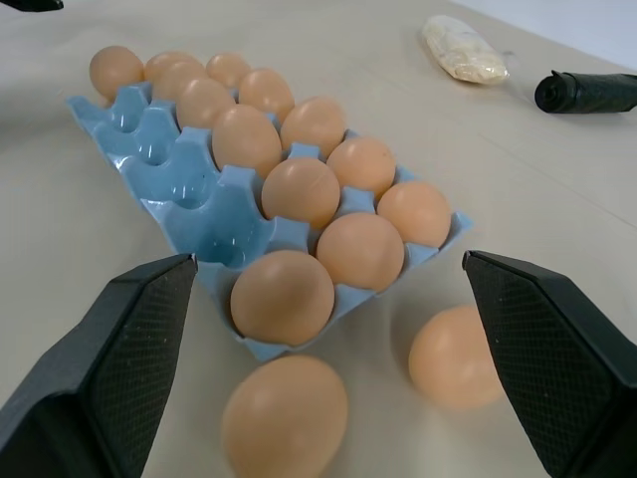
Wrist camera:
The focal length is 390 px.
Query: What's the 3D distance the surface at (175, 279) to the surface at (166, 361)? No need to be exact.
Result: 2 centimeters.
Query: Determine the distance from the surface at (266, 142) to the surface at (179, 336). No need to be exact.
Result: 15 centimeters.
Query: Could you tell me how far apart the surface at (472, 45) and the surface at (257, 187) really are? No need to be exact.
Result: 34 centimeters.
